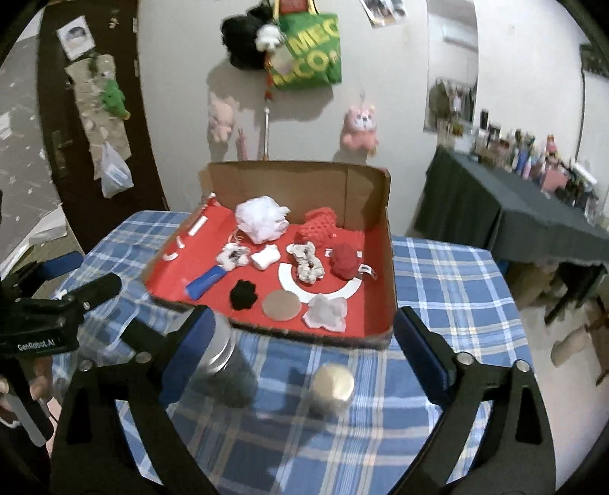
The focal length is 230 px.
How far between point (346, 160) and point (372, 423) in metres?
1.22

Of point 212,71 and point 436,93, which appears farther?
point 212,71

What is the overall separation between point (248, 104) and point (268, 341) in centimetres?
123.7

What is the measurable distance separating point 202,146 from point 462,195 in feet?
4.74

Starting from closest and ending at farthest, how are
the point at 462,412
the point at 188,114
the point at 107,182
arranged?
the point at 462,412
the point at 107,182
the point at 188,114

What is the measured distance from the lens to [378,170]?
379mm

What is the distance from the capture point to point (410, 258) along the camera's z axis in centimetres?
40.5

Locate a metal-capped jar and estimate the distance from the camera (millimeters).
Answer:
[219, 345], 155 millimeters

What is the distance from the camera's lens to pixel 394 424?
0.18 metres

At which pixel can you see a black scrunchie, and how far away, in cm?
(244, 295), 31.0 cm

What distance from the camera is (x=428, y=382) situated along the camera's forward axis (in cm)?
6.7

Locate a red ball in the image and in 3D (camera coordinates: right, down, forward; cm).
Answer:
(345,261), at (6.6, 2.9, 36.3)

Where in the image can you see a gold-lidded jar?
(332, 383)

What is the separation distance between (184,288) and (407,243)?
0.42 metres

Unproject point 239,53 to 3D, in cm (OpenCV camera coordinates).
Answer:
(-28.6, -87.0, 78.8)

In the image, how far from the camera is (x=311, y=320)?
30.2cm

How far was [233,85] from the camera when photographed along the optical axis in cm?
104.0

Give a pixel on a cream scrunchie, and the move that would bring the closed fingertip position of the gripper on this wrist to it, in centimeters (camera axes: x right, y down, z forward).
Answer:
(306, 263), offset (0.6, -0.5, 24.0)

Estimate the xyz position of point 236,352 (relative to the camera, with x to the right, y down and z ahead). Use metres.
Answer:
(-0.055, 0.091, 0.175)

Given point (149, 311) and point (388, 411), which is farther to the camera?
point (149, 311)

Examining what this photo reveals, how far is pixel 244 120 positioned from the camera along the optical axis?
1.17 meters

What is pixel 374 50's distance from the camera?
80.7 cm

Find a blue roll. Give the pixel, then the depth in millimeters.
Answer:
[204,284], 348 millimeters
